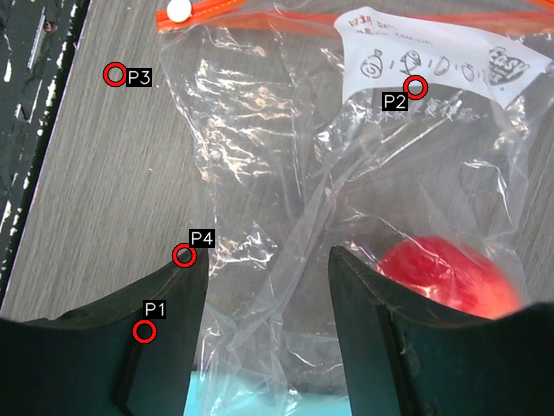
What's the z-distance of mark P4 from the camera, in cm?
Roughly 13.2 cm from the viewpoint.
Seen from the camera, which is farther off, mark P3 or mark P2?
Mark P3, by depth.
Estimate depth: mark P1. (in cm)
Its depth is about 7.7 cm.
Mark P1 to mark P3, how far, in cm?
20.4 cm
